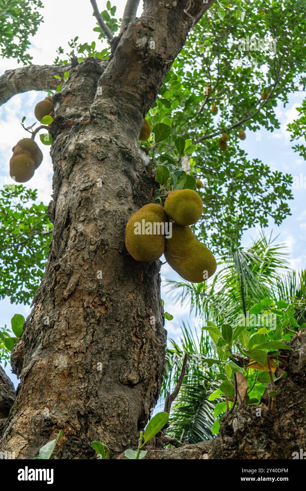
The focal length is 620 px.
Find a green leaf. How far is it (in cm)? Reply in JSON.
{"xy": [274, 345], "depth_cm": 222.5}
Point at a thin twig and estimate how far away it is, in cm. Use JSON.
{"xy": [177, 387], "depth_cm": 263.6}
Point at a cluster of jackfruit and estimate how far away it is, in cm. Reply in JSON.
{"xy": [177, 237], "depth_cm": 327.5}
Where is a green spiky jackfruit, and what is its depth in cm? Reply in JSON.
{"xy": [146, 232], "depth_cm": 286.4}
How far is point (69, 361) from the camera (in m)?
2.54
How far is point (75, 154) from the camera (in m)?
3.24
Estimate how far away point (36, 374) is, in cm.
254.3
